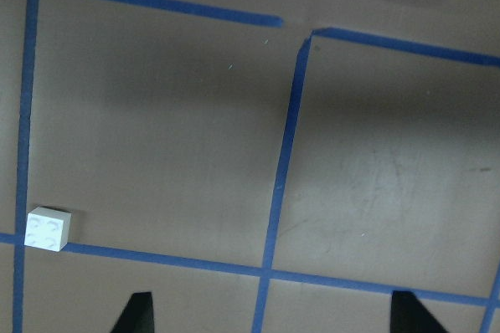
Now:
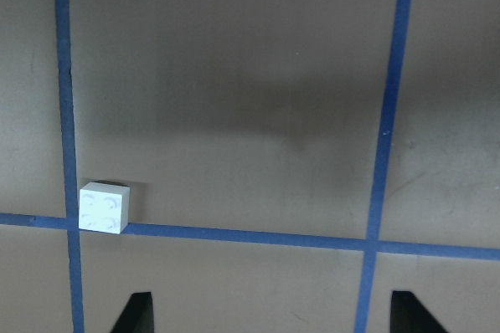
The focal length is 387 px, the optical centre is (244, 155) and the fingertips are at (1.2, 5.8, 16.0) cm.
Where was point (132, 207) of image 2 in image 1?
[72, 229]
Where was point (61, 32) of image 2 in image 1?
[25, 86]
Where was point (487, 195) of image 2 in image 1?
[355, 240]
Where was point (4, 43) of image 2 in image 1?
out of view
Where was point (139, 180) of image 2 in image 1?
[79, 208]
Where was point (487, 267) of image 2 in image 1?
[355, 295]
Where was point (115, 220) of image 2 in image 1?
[56, 240]
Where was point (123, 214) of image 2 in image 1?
[63, 235]
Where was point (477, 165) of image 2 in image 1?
[348, 216]
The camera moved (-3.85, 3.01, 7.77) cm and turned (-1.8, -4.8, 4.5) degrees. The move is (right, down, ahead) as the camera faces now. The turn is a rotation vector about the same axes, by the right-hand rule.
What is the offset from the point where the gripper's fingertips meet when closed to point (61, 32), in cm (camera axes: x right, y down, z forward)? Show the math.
Same point in image 1: (25, 86)
Lens distortion: small
Without the rotation = (25, 86) rotated by (1.8, 4.8, -4.5) degrees = (60, 92)
Shift in y = 92 - 32 = 60 px
Pixels from centre = 92 - 155 = -63 px
Depth = (focal length * move down - pixels from centre * move ahead) / shift = (387 * 3.01 - (-63) * 7.77) / 60 = (1164.87 - (-489.51)) / 60 = 1654.38 / 60 = 27.6 cm
Right of the camera = (x - centre x) * depth / focal length = (61 - 244) * 27.6 / 387 = -13.1 cm
Down from the camera = (y - centre y) * depth / focal length = (32 - 155) * 27.6 / 387 = -8.8 cm
Offset = (right, down, depth) - fingertips = (-13.1, -8.8, 27.6) - (1.2, 5.8, 16.0) = (-14.3, -14.6, 11.6) cm
Would closing now pinch that exact spot? no
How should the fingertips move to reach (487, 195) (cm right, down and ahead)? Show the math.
Same point in image 1: (355, 240)
Lens distortion: small
Without the rotation = (355, 240) rotated by (1.8, 4.8, -4.5) degrees = (396, 219)
Shift in x = 396 - 487 = -91 px
Pixels from centre = 396 - 244 = 152 px
Depth = (focal length * move right - pixels from centre * move ahead) / shift = (387 * (-3.85) - 152 * 7.77) / (-91) = (-1489.95 - 1181.04) / (-91) = -2670.99 / (-91) = 29.4 cm
Right of the camera = (x - centre x) * depth / focal length = (487 - 244) * 29.4 / 387 = 18.5 cm
Down from the camera = (y - centre y) * depth / focal length = (195 - 155) * 29.4 / 387 = 3.0 cm
Offset = (right, down, depth) - fingertips = (18.5, 3.0, 29.4) - (1.2, 5.8, 16.0) = (17.3, -2.8, 13.4) cm
Would closing now pinch that exact spot? no
